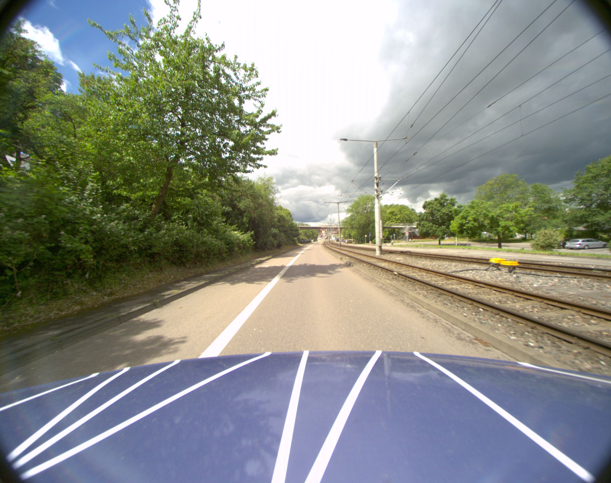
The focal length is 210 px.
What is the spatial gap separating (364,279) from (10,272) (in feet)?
31.5

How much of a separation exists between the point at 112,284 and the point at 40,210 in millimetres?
2775

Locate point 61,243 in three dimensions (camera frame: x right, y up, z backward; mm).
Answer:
(-5357, 10, -4689)

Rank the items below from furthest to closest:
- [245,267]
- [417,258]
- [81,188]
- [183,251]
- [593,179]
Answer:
[593,179] > [417,258] > [245,267] > [183,251] > [81,188]

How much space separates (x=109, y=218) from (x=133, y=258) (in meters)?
1.49

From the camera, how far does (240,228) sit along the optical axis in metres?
21.5

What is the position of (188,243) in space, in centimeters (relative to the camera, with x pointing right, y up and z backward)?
(-552, 4, -1002)

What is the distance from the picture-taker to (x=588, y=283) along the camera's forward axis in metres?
6.61

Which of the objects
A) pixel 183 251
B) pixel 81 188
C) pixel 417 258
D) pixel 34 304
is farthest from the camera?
pixel 417 258

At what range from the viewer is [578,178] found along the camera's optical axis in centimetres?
3311

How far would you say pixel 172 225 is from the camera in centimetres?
1093

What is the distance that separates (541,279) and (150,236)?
13.8 meters

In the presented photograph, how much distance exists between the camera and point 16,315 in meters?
4.20

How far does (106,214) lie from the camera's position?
7.40 m

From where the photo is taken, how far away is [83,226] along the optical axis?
541 cm

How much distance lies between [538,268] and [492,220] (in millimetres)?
26258

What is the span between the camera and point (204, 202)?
12.8m

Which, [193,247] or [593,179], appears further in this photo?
[593,179]

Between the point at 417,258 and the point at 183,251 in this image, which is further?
the point at 417,258

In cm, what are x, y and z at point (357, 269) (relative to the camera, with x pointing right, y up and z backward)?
(270, -133, -1129)

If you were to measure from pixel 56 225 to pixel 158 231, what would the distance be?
455 centimetres

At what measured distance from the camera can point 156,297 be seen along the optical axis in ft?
21.0

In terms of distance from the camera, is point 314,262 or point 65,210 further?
point 314,262
